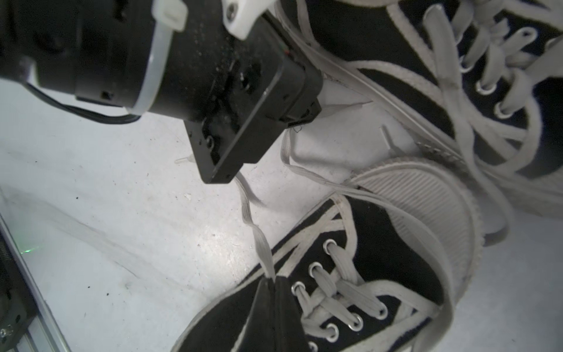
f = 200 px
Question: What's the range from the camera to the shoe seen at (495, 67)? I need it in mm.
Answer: 99 millimetres from the camera.

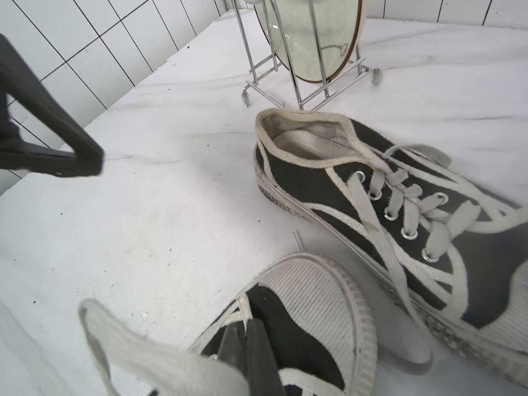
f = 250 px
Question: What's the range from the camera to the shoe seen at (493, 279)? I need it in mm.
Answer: 137 millimetres from the camera.

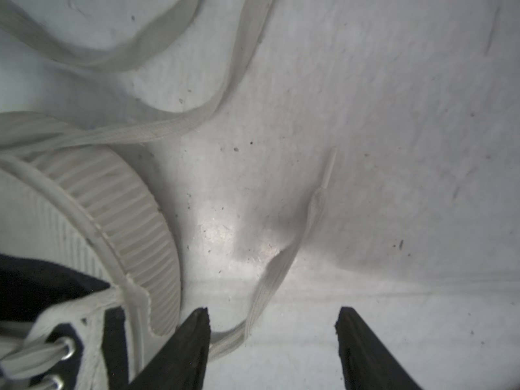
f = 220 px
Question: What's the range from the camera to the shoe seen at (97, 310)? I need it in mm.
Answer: 87 millimetres from the camera.

